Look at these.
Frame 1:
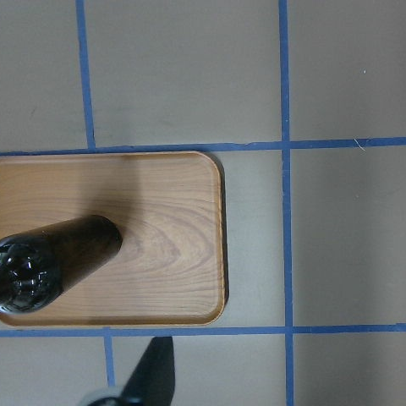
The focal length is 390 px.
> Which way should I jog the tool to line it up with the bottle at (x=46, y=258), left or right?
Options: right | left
left
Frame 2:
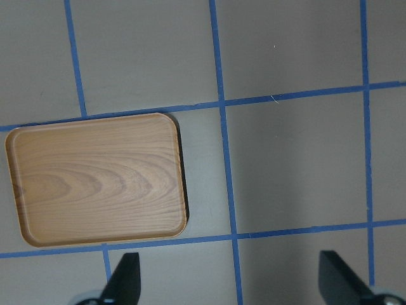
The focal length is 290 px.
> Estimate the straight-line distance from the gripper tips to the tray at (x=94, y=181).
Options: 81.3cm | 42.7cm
42.7cm
